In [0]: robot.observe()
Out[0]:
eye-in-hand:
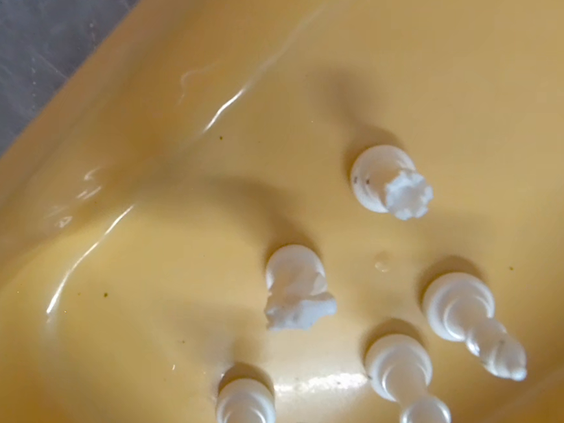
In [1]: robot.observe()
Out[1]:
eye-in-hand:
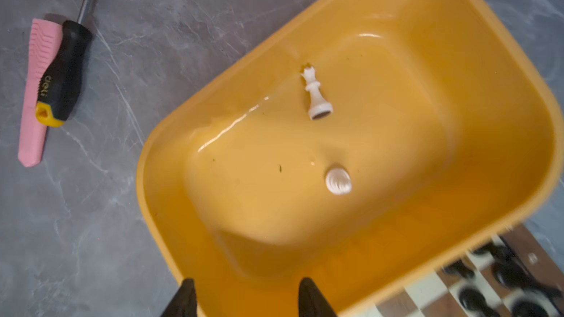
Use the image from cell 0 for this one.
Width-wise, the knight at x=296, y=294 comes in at 18 millimetres.
